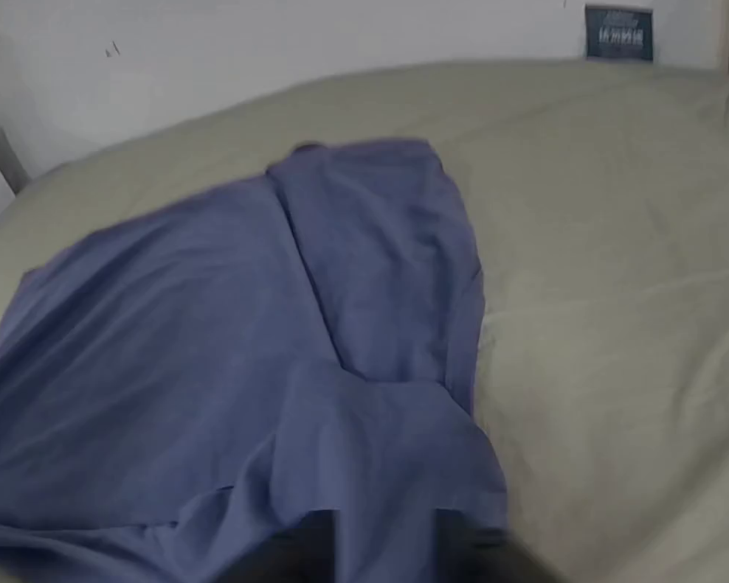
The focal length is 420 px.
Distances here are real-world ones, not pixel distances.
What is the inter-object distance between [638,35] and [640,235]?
0.831 meters

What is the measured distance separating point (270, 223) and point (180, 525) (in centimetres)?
27.0

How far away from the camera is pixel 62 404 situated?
0.289m

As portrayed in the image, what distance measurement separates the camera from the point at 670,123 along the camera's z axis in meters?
0.424

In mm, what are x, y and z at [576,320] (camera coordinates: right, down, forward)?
(137, 17, 247)

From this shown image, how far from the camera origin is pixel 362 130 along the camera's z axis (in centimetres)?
55.3

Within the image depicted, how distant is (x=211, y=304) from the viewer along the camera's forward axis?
13.04 inches

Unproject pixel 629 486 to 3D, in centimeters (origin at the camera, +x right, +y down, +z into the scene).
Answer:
(13.4, 9.5, 16.6)

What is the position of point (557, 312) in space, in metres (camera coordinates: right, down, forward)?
(0.126, 0.011, 0.256)

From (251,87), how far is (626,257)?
98.2 cm

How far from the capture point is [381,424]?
0.706ft

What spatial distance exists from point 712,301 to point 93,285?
559mm

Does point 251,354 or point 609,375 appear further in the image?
point 251,354

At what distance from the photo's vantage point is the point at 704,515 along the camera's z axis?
0.140 metres

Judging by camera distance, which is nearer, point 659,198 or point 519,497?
point 519,497

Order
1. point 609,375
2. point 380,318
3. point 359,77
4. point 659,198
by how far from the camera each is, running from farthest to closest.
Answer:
point 359,77 > point 659,198 > point 380,318 > point 609,375

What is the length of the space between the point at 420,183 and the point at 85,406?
342mm

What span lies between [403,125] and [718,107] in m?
0.488

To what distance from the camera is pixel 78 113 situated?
1047 mm

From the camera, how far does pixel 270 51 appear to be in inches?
35.77

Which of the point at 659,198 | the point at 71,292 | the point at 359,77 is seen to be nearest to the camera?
the point at 659,198

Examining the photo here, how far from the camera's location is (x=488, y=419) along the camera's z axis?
0.216m

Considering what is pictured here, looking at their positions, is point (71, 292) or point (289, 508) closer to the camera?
point (289, 508)
